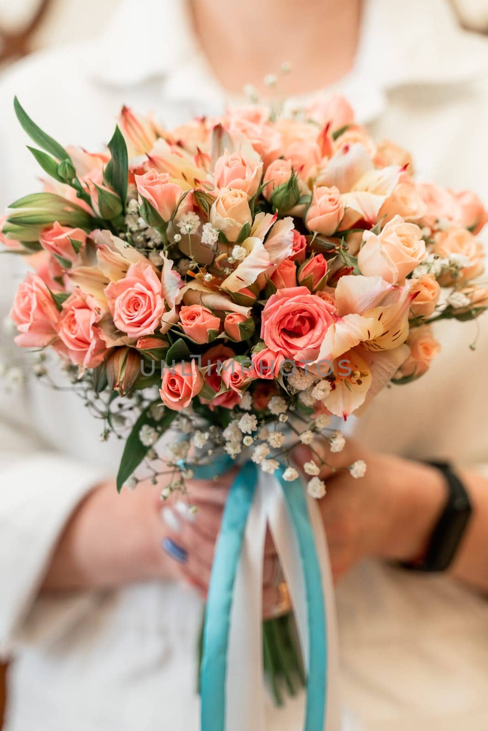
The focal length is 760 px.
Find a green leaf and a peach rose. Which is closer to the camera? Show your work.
Green leaf: pixel (136, 445), depth ≈ 41.9 cm
Peach rose: pixel (296, 323), depth ≈ 34.0 cm
Compare the depths: 34.0 < 41.9
Answer: peach rose
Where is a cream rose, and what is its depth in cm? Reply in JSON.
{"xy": [392, 251], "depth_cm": 34.2}
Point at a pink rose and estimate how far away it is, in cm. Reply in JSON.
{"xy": [82, 331], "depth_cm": 35.8}
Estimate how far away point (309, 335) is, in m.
0.338
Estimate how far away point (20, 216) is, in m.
0.378
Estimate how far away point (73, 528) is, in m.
0.570
